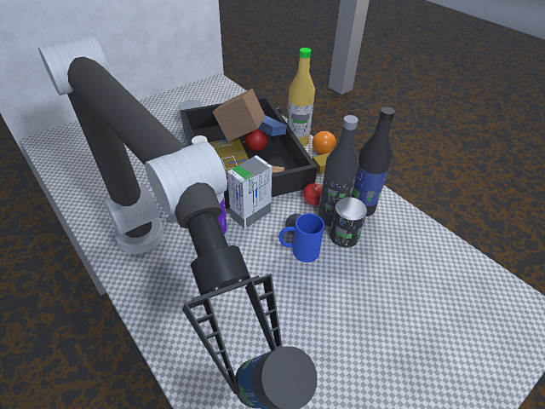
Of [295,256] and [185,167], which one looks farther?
[295,256]

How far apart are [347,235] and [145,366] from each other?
3.941 feet

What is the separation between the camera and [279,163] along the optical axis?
1.172 meters

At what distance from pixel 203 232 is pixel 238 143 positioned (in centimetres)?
63.7

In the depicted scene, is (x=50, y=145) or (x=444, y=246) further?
(x=50, y=145)

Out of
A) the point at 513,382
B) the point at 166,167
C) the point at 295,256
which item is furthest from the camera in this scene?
the point at 295,256

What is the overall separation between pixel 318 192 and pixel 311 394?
66.7cm

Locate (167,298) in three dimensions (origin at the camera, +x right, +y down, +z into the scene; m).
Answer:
(-0.230, 0.206, 0.840)

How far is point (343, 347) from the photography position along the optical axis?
2.534 ft

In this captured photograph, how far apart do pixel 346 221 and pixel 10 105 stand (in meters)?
1.053

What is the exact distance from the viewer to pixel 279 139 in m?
1.258

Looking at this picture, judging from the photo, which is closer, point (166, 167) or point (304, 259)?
point (166, 167)

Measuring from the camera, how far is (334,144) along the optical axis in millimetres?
1173

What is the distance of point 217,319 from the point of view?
809 mm

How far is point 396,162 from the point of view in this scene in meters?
2.670

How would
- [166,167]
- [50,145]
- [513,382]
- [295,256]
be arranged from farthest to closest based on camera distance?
1. [50,145]
2. [295,256]
3. [513,382]
4. [166,167]

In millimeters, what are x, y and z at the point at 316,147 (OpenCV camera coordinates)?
(134, -174, 1176)

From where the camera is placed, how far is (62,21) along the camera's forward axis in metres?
1.118

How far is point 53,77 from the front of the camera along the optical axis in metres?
0.671

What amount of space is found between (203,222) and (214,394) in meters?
0.362

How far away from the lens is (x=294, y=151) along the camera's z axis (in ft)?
3.792

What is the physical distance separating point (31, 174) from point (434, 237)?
250.1 centimetres

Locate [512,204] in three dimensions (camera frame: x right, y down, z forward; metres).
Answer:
(1.503, -0.003, 2.405)
